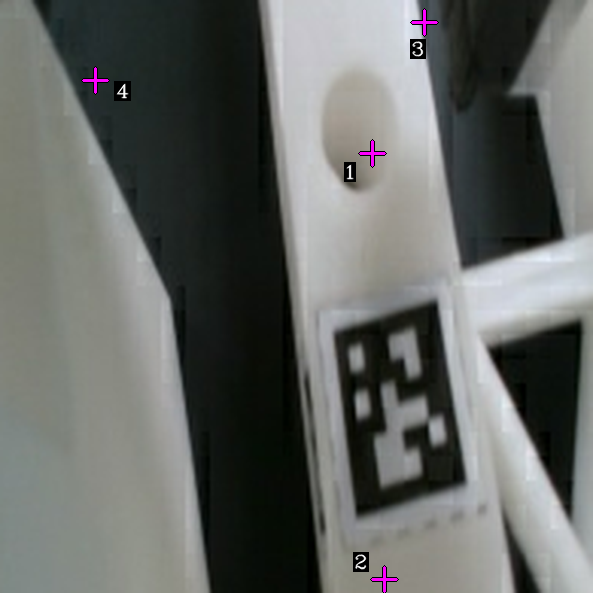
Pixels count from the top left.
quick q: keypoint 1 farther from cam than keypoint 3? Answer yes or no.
No
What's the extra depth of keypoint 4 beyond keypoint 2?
by 45 millimetres
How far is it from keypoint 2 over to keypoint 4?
My estimate is 104 millimetres.
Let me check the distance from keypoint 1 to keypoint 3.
Roughly 43 millimetres.
